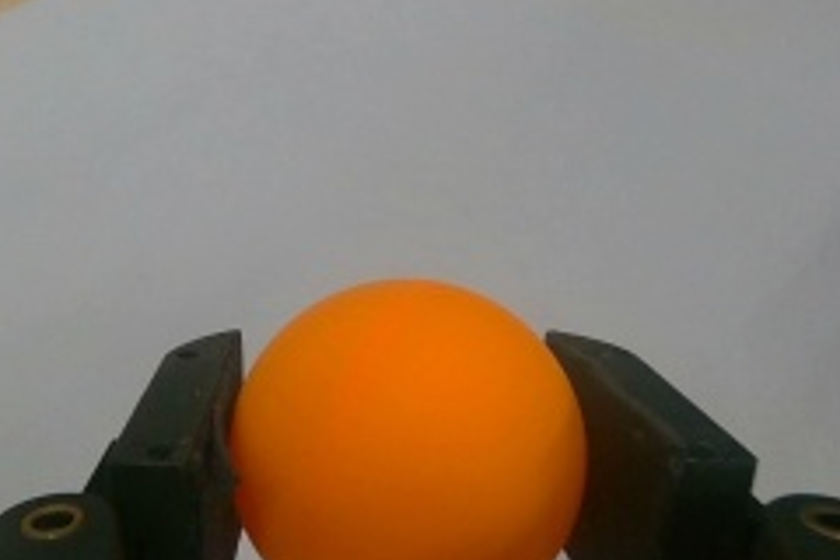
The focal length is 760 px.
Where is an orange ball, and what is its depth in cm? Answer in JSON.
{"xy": [411, 453], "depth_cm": 8.0}
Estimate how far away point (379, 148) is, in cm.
30.2
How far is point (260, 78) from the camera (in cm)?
30.9
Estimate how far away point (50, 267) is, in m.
0.259
